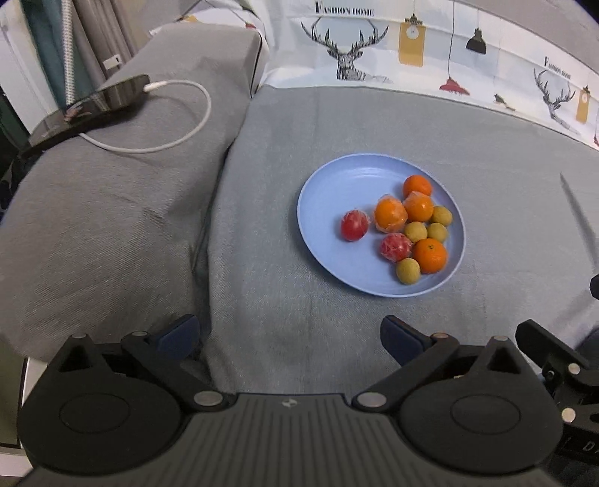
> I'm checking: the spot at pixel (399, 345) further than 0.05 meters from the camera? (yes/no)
Yes
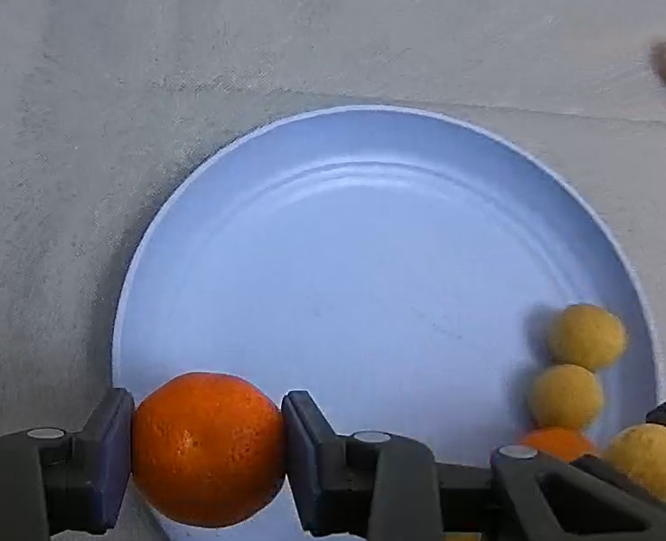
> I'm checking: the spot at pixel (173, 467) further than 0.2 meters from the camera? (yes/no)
No
